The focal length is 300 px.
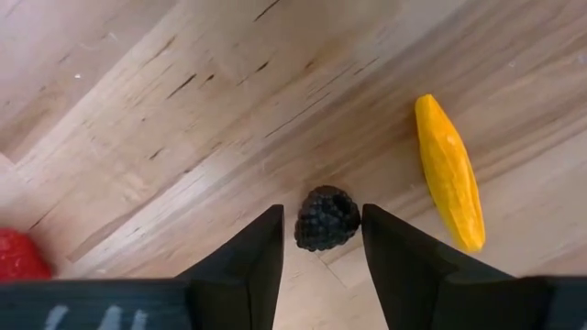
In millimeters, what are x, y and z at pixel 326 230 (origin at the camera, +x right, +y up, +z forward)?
(10, -24, 109)

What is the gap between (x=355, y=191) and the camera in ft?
0.40

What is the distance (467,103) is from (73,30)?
0.14 m

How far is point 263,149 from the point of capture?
0.12m

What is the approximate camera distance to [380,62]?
104mm

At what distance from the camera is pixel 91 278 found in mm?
145

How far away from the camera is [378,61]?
0.342ft

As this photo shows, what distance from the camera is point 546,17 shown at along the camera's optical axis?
9.7cm

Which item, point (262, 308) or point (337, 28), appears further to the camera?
point (337, 28)

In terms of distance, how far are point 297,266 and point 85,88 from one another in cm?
11.4

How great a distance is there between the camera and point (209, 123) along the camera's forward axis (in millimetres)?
115

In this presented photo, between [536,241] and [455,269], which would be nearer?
[455,269]

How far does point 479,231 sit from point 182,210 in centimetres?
12.1

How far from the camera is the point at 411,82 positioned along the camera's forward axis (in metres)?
0.11

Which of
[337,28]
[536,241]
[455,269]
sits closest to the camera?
[455,269]

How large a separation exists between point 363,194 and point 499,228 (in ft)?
0.20

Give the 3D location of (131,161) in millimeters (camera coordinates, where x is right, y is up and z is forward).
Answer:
(-70, 2, 122)

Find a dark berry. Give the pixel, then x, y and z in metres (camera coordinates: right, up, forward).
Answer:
(326, 218), at (0.010, -0.019, 0.108)

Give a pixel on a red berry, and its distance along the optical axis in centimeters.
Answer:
[16, 257], 12.4 centimeters
